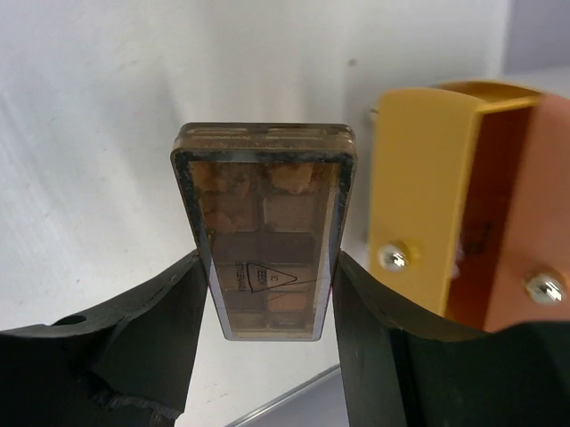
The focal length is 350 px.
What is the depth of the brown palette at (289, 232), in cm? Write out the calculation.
Physical span ≈ 5.4 cm
Endpoints: (192, 232), (342, 232)
Span in the image = 342 − 192 = 150 px
Distance from the camera = focal length × physical span ÷ span in the image = 350 × 5.4 ÷ 150 = 12.6 cm
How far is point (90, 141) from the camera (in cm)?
26.5
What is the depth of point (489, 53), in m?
0.41
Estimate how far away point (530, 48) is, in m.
0.39
